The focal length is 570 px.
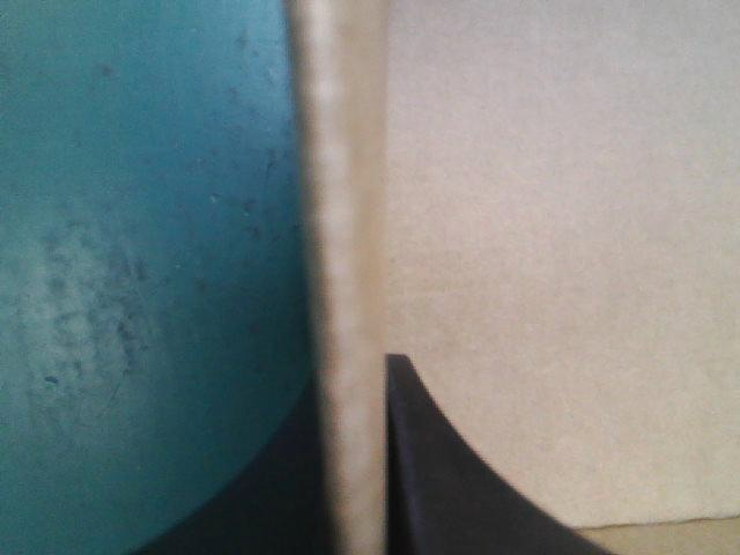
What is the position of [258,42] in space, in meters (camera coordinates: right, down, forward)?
(-0.030, -0.059, 0.163)

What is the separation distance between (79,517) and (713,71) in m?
0.238

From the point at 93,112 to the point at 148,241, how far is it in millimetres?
39

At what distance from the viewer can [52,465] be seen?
178 mm

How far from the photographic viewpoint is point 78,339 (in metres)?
0.173

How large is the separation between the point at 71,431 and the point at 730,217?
21.2 cm

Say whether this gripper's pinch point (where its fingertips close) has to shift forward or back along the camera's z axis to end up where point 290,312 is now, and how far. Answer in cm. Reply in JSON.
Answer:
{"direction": "forward", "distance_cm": 5.2}

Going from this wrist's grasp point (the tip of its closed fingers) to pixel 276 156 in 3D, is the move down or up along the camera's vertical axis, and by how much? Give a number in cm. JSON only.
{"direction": "up", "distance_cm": 5.8}

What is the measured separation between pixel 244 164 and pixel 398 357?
0.080 metres

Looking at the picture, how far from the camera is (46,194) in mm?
166

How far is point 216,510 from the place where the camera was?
0.066m

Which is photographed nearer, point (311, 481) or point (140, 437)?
point (311, 481)

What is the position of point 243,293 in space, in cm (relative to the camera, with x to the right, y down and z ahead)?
(-3.6, 1.3, 17.0)

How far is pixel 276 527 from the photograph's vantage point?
0.062 meters

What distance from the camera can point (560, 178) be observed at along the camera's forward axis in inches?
6.77

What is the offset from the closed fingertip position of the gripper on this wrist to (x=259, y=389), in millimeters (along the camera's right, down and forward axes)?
(-34, 12, 57)

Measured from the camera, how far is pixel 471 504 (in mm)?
68

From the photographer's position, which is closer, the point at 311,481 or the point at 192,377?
the point at 311,481

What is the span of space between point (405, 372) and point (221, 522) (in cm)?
5.0

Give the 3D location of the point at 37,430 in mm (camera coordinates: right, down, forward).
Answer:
(-100, 55, 176)

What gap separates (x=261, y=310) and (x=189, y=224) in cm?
3.3

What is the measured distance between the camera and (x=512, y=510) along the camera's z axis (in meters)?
0.067

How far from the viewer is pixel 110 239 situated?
0.168 meters

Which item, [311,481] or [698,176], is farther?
[698,176]

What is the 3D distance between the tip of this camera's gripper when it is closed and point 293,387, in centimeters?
6.4
